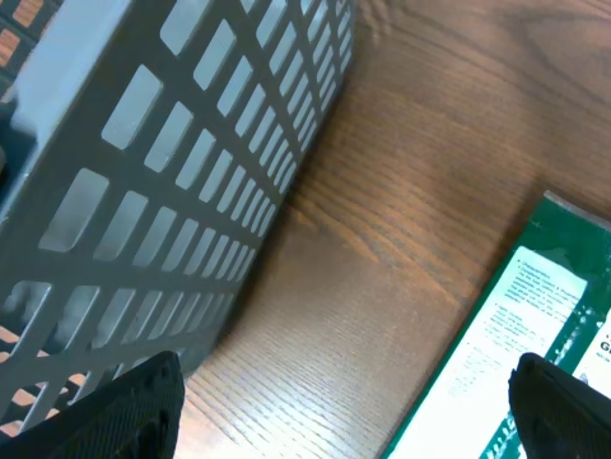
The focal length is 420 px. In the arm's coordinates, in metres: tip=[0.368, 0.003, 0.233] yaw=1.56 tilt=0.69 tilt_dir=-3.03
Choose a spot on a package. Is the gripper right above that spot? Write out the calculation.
Package: pixel (592, 301)
Where the gripper would land: (370, 342)
Gap right in the picture ≈ 0.153 m
Gap up in the picture ≈ 0.030 m
Picture right, in the arm's axes = (cos(yaw), sin(yaw)) = (cos(1.56), sin(1.56)) = (0.011, 1.000)
Picture up, in the arm's axes = (-sin(yaw), cos(yaw)) = (-1.000, 0.011)
Move = gap right * picture right + gap up * picture up = 0.153 * (0.011, 1.000) + 0.030 * (-1.000, 0.011) = (-0.028, 0.153) m
Goal = tip + move = (0.368, 0.003) + (-0.028, 0.153) = (0.340, 0.156) m
Length of the move = sqrt((-0.028)^2 + 0.153^2) = 0.156 m
Lined up (within 0.02 m)? 0.156 >= 0.02, so no
